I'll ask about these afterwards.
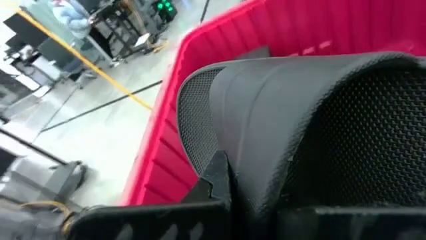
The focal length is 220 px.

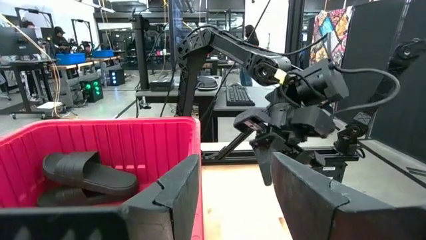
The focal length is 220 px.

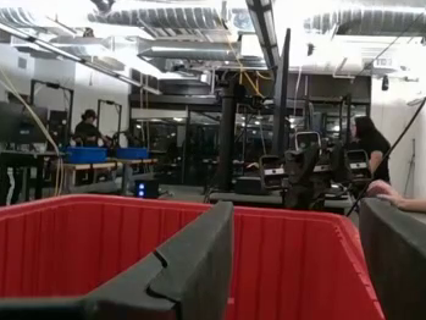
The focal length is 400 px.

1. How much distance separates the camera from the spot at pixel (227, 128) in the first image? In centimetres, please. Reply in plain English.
The spot at pixel (227, 128) in the first image lies at roughly 10.4 centimetres from the camera.
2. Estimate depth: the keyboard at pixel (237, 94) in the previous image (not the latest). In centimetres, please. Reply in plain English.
The distance between the lens and the keyboard at pixel (237, 94) in the previous image (not the latest) is 130.6 centimetres.
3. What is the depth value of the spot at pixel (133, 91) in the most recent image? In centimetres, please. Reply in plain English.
The distance from the camera to the spot at pixel (133, 91) in the most recent image is 637.0 centimetres.
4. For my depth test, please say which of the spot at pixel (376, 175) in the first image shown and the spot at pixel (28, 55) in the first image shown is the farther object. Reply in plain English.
Between the spot at pixel (376, 175) in the first image shown and the spot at pixel (28, 55) in the first image shown, the one lying at greater depth is the spot at pixel (28, 55) in the first image shown.
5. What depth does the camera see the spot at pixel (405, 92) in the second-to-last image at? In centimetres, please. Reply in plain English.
Looking through the camera, the spot at pixel (405, 92) in the second-to-last image is about 235.0 centimetres away.
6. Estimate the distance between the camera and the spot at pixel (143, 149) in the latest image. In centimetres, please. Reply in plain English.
The spot at pixel (143, 149) in the latest image has a depth from the camera of 620.9 centimetres.
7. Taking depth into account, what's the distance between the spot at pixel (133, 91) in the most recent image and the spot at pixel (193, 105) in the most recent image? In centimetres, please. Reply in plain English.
The distance separating the spot at pixel (133, 91) in the most recent image and the spot at pixel (193, 105) in the most recent image is roughly 98.8 centimetres.
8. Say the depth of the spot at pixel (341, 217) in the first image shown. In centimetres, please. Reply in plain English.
From the look of it, the spot at pixel (341, 217) in the first image shown is 3.4 centimetres from the camera.
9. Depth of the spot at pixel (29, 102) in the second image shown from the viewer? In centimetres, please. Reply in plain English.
The distance from the camera to the spot at pixel (29, 102) in the second image shown is 361.4 centimetres.
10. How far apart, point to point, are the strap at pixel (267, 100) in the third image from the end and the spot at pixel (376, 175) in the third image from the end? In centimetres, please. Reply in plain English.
The strap at pixel (267, 100) in the third image from the end and the spot at pixel (376, 175) in the third image from the end are 6.8 centimetres apart.
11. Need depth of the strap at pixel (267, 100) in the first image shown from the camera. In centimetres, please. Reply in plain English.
The distance from the camera to the strap at pixel (267, 100) in the first image shown is 7.8 centimetres.
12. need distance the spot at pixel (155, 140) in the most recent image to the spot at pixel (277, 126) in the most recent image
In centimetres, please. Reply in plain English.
The distance of the spot at pixel (155, 140) in the most recent image from the spot at pixel (277, 126) in the most recent image is about 525.7 centimetres.
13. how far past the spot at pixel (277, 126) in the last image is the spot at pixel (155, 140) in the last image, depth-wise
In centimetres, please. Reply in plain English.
Depth-wise, the spot at pixel (155, 140) in the last image exceeds the spot at pixel (277, 126) in the last image by 513.9 centimetres.
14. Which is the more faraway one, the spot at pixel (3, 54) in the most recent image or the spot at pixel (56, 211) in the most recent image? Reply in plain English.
Between the spot at pixel (56, 211) in the most recent image and the spot at pixel (3, 54) in the most recent image, the one that lies farther from the camera is the spot at pixel (3, 54) in the most recent image.
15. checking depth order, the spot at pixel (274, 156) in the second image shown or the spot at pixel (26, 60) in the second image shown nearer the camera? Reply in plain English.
Measured from the camera, the closer of the spot at pixel (274, 156) in the second image shown and the spot at pixel (26, 60) in the second image shown is the spot at pixel (274, 156) in the second image shown.
